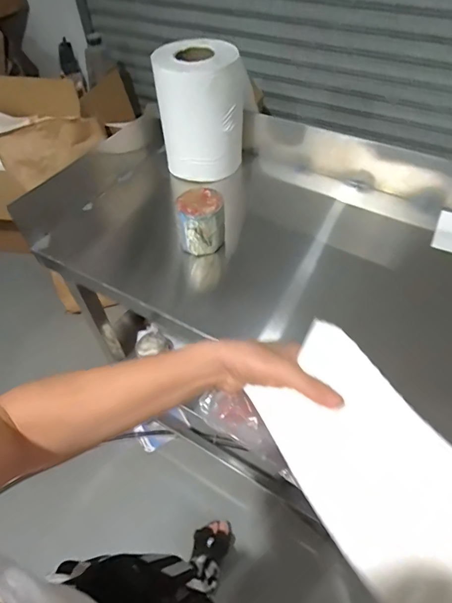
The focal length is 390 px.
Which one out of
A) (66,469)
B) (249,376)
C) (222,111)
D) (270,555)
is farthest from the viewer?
(66,469)

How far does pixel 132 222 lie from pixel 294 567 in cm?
117.8

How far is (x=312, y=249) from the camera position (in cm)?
91.5

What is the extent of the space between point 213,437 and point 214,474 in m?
0.124

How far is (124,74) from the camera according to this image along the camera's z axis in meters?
2.325

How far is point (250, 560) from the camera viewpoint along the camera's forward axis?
3.969 ft

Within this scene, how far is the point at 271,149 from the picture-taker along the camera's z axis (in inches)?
37.38

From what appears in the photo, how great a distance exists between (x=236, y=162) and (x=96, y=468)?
3.728ft

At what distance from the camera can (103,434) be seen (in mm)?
362

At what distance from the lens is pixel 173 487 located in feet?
4.520

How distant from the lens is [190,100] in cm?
77.6

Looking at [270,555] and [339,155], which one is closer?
[339,155]

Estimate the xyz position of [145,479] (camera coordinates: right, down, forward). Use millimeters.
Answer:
(-288, 638, 1381)

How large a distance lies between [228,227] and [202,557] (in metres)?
0.942

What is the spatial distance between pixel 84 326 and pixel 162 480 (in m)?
0.811

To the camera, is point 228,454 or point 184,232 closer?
point 184,232

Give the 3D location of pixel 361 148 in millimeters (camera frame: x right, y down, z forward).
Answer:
(283, -319, 804)

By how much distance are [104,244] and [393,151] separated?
0.738 meters

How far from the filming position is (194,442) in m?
1.414

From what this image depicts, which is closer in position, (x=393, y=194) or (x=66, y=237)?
(x=393, y=194)

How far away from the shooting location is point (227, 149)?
0.861 metres

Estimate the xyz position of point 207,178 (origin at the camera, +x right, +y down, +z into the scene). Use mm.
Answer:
(-44, -288, 905)

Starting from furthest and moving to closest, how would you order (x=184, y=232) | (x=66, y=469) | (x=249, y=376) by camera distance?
1. (x=66, y=469)
2. (x=184, y=232)
3. (x=249, y=376)
